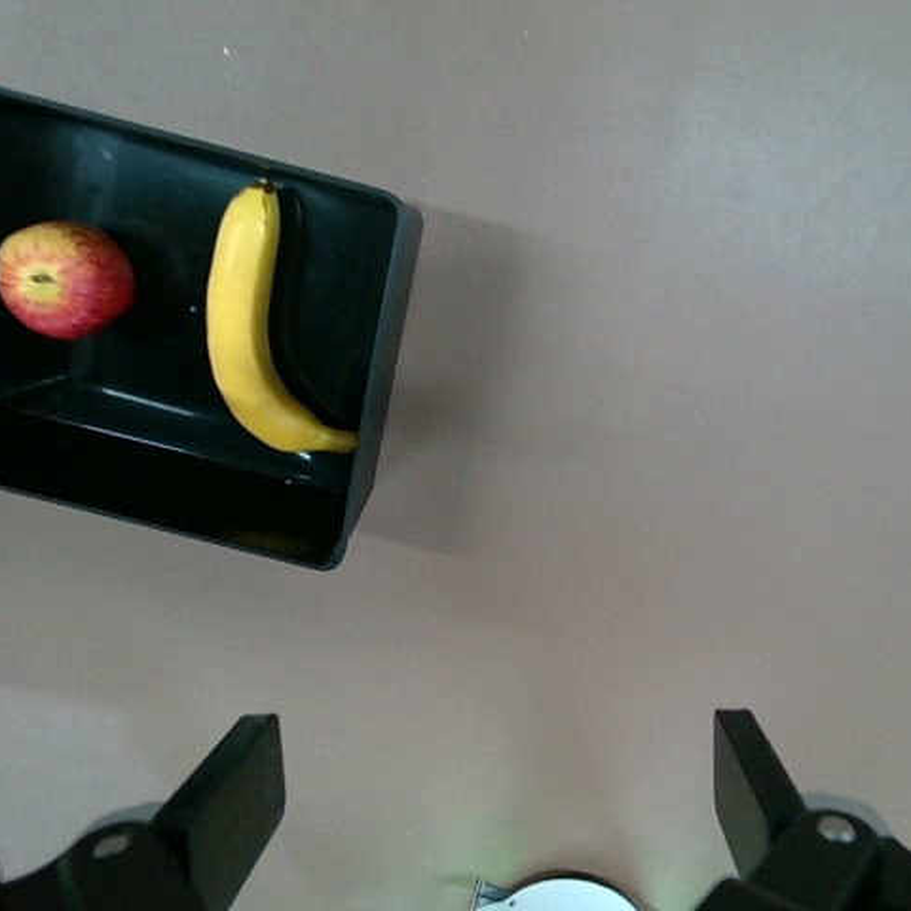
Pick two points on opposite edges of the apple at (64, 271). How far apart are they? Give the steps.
True span: about 7.5 cm
Edges: (64, 223), (64, 340)
Span in pixels = 340 - 223 = 117 px
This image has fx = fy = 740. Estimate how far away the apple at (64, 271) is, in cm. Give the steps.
Depth = focal length * true span / span in pixels = 740 * 7.5 / 117 = 47.4 cm
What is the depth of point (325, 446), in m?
0.533
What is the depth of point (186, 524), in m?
0.477
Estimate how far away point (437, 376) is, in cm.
53.4
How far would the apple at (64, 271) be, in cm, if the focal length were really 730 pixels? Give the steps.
Depth = focal length * true span / span in pixels = 730 * 7.5 / 117 = 46.8 cm
